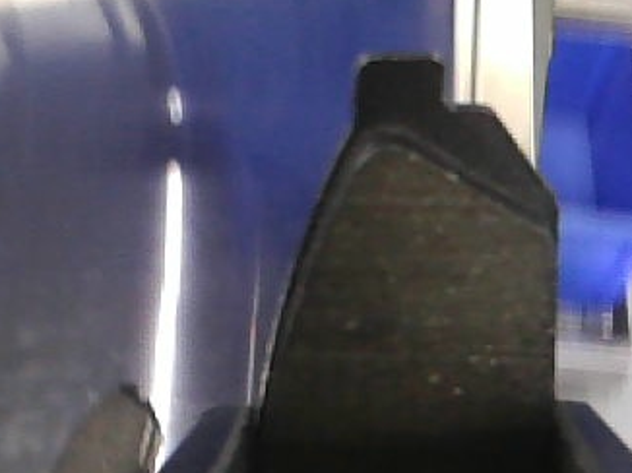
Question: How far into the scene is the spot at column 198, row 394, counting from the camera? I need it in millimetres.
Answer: Roughly 421 millimeters

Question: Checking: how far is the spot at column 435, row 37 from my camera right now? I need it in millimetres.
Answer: Roughly 563 millimeters

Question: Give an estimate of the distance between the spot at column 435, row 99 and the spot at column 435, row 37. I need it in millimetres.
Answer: Roughly 465 millimeters

